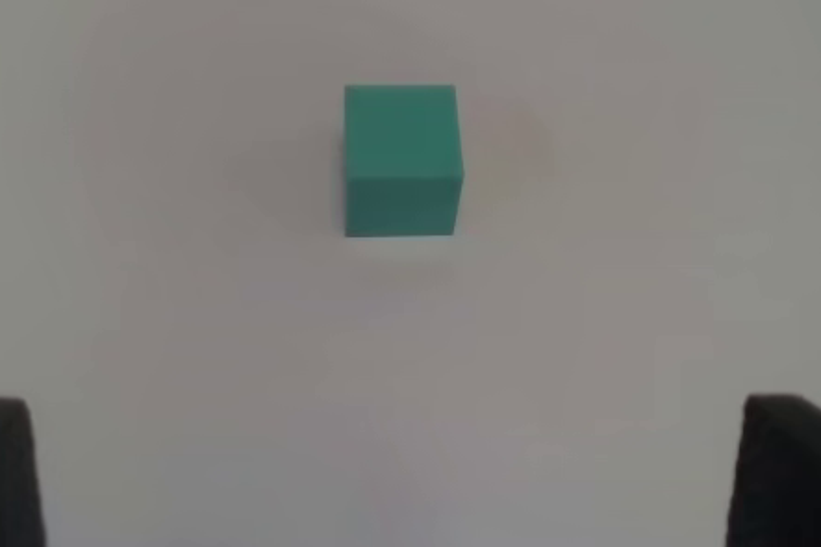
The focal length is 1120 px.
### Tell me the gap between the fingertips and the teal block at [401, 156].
9.3 in

